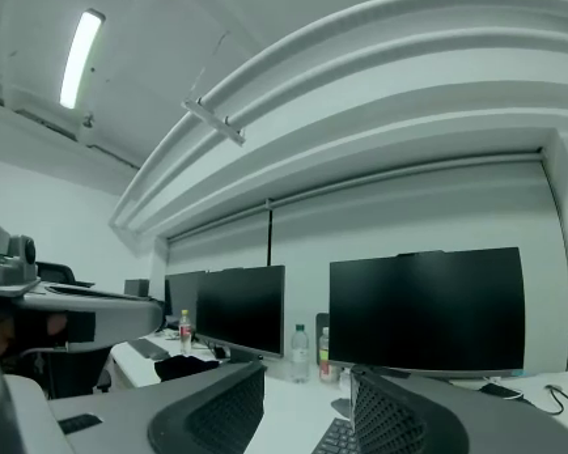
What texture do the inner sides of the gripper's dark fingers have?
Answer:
They have a bumpy, grid-like texture.
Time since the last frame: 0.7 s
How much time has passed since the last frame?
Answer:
0.7 s
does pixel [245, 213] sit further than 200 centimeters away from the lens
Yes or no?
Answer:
no
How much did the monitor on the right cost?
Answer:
The photo can't show what the monitor cost.
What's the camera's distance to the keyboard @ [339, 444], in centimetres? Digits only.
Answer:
22.8
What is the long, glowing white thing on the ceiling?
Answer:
A ceiling light
